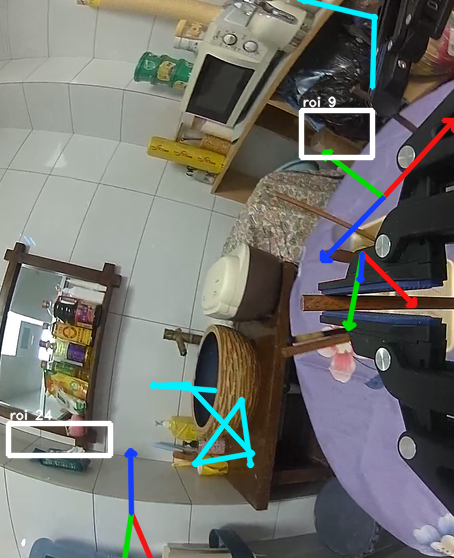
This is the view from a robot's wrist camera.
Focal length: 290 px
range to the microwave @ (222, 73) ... 854 mm.
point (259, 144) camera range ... 1298 mm.
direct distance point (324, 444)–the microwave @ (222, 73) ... 1165 mm.
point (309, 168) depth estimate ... 1221 mm.
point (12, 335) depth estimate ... 973 mm.
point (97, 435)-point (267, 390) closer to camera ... Point (267, 390).
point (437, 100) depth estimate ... 358 mm.
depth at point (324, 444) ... 474 mm.
